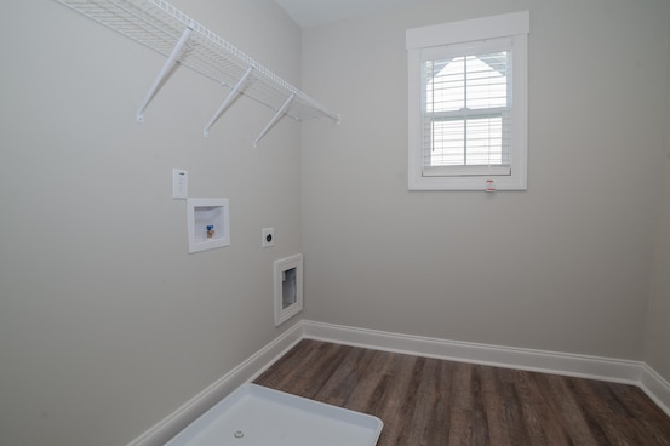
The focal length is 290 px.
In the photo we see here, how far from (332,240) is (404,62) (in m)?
1.44

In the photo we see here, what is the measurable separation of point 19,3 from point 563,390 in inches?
117

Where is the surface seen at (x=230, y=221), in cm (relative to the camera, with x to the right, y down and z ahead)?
(-60, -1, 174)

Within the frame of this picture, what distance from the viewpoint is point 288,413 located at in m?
1.61

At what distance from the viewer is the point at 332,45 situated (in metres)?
2.30

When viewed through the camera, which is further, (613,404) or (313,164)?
(313,164)

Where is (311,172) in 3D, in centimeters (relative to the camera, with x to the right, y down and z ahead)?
(-18, -42, 242)

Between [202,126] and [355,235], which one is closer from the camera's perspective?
[202,126]

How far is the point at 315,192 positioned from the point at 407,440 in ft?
5.67

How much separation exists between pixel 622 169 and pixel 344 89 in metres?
1.90

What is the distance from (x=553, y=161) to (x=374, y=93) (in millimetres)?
1298

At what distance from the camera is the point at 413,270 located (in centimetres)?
219

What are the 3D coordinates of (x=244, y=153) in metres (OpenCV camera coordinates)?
(-0.55, -0.43, 1.83)

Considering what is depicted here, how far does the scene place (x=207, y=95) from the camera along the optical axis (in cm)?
155

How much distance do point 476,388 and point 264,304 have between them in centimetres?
145

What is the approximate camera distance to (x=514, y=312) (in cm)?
197

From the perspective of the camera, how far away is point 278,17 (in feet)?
6.89

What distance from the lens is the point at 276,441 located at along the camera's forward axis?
1.42 m

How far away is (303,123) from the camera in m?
2.41

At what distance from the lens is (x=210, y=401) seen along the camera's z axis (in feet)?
5.28

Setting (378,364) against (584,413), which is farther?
(378,364)
